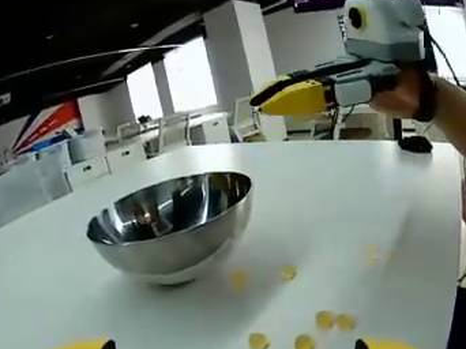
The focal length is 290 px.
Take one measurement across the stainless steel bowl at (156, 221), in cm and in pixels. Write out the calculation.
Actual span ≈ 15.2 cm
Edges: (102, 256), (250, 206)
Apparent span = √((250 - 102)² + (256 - 206)²) = 156 px
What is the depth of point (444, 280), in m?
0.219
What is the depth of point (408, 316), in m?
0.199
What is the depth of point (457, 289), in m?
0.204
